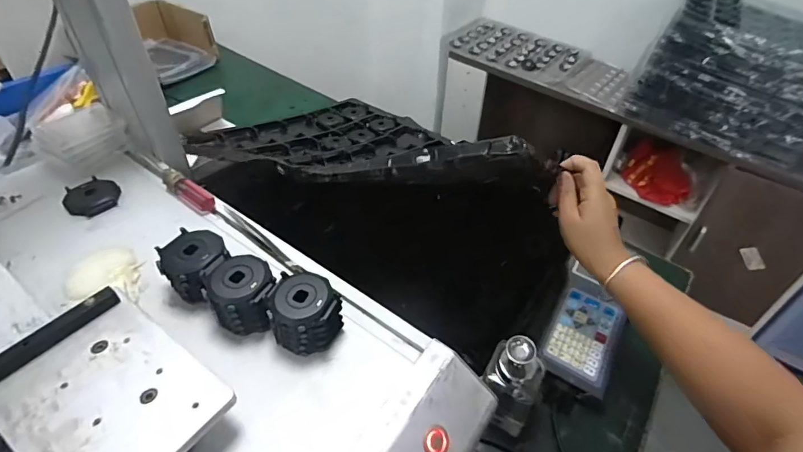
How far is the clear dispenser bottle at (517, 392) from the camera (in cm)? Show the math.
Endpoints: (534, 342), (492, 422)
True size ≈ 9.1 cm
Size in pixels = √((534 − 492)² + (422 − 342)²) = 90 px
Focal length ≈ 440 px
Depth = focal length × true size / size in pixels = 440 × 9.1 / 90 = 44.5 cm
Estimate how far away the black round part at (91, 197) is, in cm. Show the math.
Endpoints: (65, 209), (119, 186)
True size ≈ 6.2 cm
Size in pixels = √((119 − 65)² + (209 − 186)²) = 59 px
Depth = focal length × true size / size in pixels = 440 × 6.2 / 59 = 46.2 cm
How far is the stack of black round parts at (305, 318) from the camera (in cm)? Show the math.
Endpoints: (305, 271), (305, 356)
True size ≈ 7.0 cm
Size in pixels = 356 − 271 = 85 px
Depth = focal length × true size / size in pixels = 440 × 7.0 / 85 = 36.2 cm
